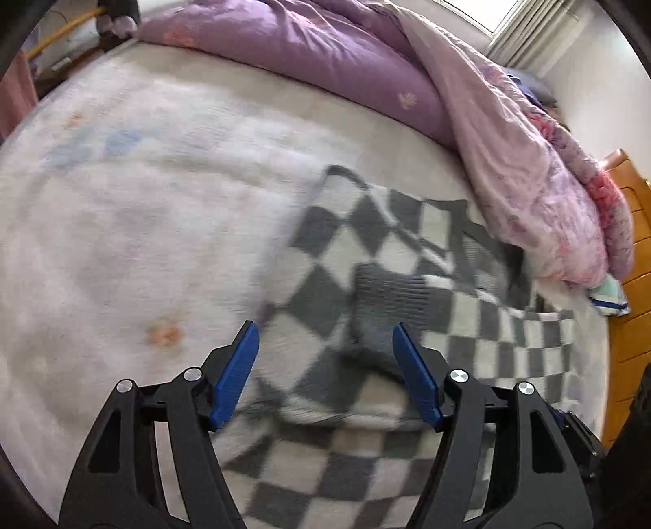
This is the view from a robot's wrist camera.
- Along the viewing direction, how far away is the bed at [122, 204] (mm)? Say it as you would aloud.
- one hundred sixty-nine millimetres
- Estimate, in the real 3D scene, the distance from the purple-pink quilt at [468, 106] to the grey-and-white checkered knit garment at [391, 261]. Report lengths in mm. Say it as you would aloud.
- four hundred twelve millimetres
- the camera and the purple-pink quilt at [468, 106] less than 190 millimetres apart? Yes or no?
- no
- The spot at [146, 299] — depth (mm)? Say it as you would aloud.
- one hundred fifty-two millimetres
- How far away does the grey-and-white checkered knit garment at [391, 261] sit from the point where this was shot (mm)? Say it as you would aloud.
- two hundred fourteen millimetres
- i need the depth for the spot at [476, 86]
Report lengths in mm. Say it as you would aloud.
- three hundred thirty-five millimetres
- what depth is the spot at [372, 272] at
Report lengths in mm. Say it as you would aloud.
- one hundred ninety-seven millimetres
- Looking at this photo, is the spot at [250, 352] or the spot at [274, 149] farther from where the picture was taken?
- the spot at [274, 149]
